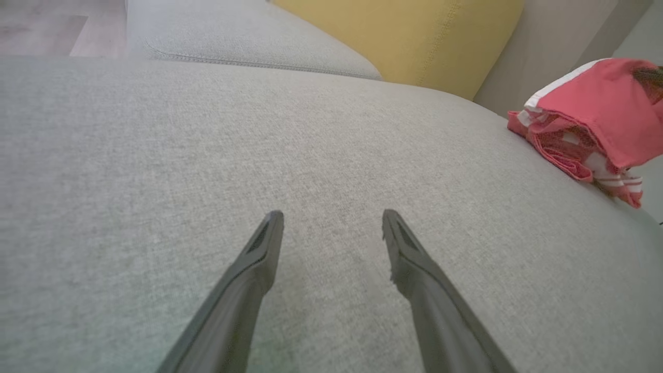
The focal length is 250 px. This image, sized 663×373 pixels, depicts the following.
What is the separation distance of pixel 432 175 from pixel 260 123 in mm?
135

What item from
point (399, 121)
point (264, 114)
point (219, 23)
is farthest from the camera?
point (219, 23)

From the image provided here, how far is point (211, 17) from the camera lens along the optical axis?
0.518 m

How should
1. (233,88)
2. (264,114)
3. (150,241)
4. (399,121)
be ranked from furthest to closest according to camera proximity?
(399,121)
(233,88)
(264,114)
(150,241)

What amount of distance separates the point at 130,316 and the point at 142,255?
0.023 m

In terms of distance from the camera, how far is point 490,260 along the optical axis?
0.150 meters

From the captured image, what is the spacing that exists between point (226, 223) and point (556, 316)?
0.186 meters

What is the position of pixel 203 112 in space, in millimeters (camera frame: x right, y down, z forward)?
(-89, -59, 175)

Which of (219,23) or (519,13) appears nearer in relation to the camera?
(219,23)

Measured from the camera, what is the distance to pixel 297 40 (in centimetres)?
56.3

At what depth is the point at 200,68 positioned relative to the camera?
0.812 ft

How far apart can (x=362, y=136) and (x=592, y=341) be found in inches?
7.73

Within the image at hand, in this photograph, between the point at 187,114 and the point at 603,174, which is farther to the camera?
the point at 603,174

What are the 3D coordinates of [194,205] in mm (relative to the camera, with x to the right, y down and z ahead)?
(-62, 3, 115)

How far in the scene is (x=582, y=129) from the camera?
0.295m

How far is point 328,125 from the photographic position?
208 millimetres

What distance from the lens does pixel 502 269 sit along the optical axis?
14.8 cm

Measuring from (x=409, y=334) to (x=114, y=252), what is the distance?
11.9cm

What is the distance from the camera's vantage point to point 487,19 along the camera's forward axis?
1.963ft

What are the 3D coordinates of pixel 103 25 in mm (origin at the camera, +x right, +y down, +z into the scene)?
(-1320, -1003, 1387)

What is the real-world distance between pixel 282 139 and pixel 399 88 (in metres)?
0.290

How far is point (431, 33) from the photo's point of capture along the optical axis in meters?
0.601

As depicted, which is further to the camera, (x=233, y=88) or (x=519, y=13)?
(x=519, y=13)
